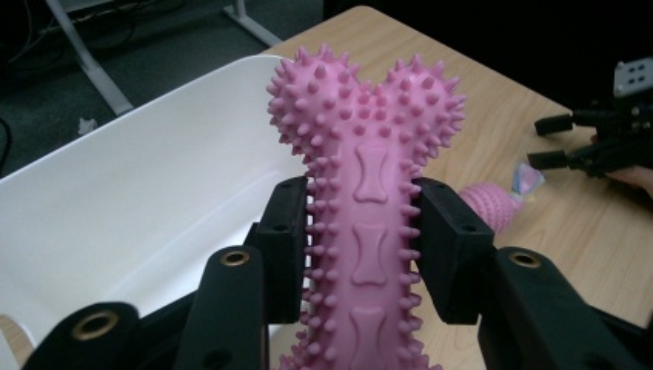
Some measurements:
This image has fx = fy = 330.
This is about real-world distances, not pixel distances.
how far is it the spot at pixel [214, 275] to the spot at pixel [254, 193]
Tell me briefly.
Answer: Around 30.9 cm.
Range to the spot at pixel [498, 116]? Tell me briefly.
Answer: Roughly 47.4 cm.
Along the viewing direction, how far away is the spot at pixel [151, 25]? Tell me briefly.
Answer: Roughly 172.1 cm.
